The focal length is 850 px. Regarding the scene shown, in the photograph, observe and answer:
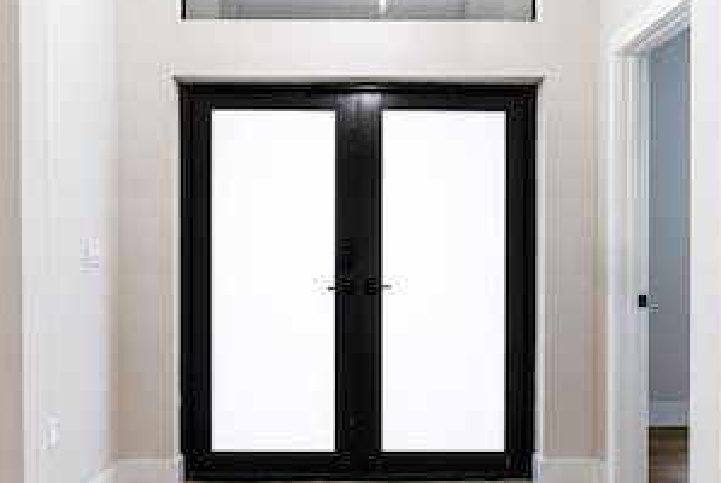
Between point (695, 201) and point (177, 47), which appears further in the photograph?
point (177, 47)

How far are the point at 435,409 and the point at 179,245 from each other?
5.24 feet

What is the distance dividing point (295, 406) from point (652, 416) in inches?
119

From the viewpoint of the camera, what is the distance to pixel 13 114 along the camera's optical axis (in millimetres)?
2280

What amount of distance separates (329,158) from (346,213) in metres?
0.31

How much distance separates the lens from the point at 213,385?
449cm

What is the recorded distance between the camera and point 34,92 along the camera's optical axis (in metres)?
2.38

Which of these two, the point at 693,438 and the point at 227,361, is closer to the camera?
the point at 693,438

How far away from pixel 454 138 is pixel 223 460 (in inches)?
82.3

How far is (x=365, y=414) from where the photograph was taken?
4.49m

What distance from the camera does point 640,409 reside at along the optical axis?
4.06 m

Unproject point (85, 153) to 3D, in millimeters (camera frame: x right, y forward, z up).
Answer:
(-1212, 3751, 385)

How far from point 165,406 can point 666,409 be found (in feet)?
12.5

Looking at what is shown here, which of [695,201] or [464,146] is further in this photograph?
[464,146]

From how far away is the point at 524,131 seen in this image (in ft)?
14.8

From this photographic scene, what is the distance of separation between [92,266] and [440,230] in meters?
1.77

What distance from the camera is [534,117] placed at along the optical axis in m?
4.51

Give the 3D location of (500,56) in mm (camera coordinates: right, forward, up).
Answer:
(701, 4328, 923)

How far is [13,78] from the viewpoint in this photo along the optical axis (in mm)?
2281

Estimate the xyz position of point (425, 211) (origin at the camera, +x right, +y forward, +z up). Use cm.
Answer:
(34, 452, 16)

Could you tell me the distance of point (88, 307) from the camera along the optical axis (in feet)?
12.4
